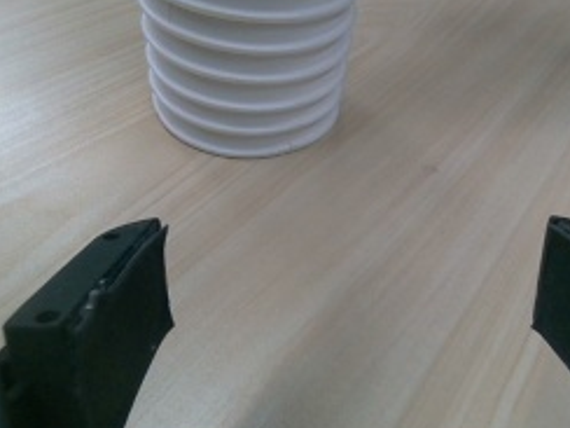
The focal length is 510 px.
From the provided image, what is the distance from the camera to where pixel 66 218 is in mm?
185

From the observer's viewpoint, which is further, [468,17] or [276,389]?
[468,17]

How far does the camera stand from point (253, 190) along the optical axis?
20.3cm

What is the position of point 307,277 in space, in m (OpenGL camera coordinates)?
(0.008, -0.022, -0.176)

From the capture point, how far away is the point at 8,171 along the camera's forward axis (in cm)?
19.8

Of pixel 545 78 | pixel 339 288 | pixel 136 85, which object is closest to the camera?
pixel 339 288

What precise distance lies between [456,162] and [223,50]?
11.4 centimetres

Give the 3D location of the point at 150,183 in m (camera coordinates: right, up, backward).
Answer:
(-0.052, 0.012, -0.201)

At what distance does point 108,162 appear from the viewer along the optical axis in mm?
206

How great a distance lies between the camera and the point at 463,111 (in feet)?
0.83

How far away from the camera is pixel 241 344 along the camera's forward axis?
0.16 m

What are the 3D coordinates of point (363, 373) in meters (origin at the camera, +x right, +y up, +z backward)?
(0.024, -0.048, -0.153)

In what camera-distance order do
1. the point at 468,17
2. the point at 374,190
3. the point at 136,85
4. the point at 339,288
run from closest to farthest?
1. the point at 339,288
2. the point at 374,190
3. the point at 136,85
4. the point at 468,17

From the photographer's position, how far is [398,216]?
19.9 centimetres

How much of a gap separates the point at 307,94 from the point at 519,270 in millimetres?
105

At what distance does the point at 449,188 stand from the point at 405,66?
95 mm

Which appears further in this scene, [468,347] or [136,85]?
[136,85]

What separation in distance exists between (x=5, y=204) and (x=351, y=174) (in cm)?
13.3

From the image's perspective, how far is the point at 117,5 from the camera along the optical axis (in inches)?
11.68

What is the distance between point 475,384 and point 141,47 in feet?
0.73

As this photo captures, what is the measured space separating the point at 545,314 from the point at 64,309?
7.9cm

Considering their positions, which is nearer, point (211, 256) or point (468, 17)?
point (211, 256)

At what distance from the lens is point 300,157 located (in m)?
0.22
